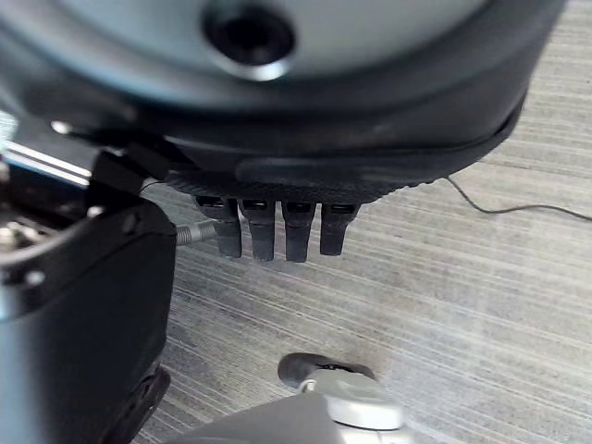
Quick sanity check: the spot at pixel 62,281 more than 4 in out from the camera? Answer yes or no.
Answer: no
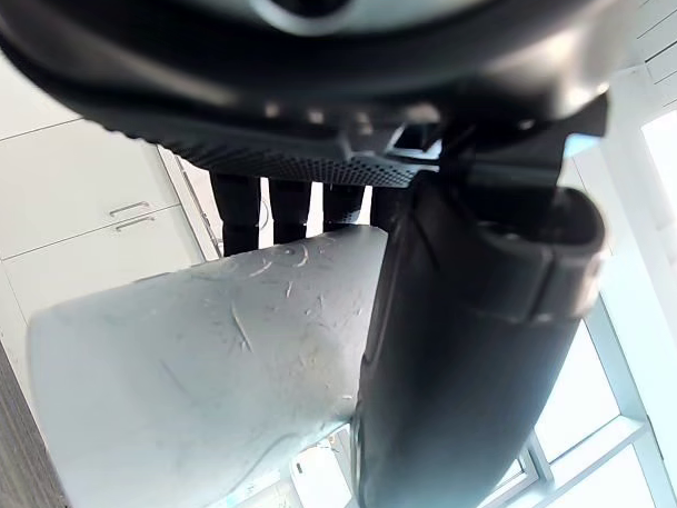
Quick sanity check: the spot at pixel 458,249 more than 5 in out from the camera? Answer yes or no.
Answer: no
